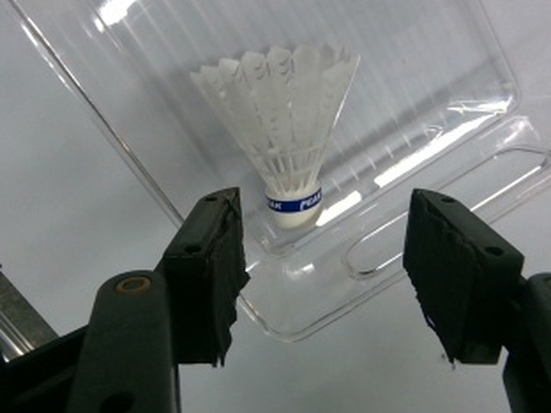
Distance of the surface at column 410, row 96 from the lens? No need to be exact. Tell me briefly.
Its depth is about 18cm.
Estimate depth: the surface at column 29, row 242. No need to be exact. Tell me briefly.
Maybe 20cm.
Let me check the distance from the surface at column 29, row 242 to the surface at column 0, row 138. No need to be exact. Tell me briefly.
The distance is about 5cm.
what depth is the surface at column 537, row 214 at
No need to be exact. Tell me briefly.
Around 21cm.
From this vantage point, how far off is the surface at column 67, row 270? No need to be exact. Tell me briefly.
I'd say 20cm.
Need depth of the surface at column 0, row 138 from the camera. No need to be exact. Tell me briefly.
Around 18cm.
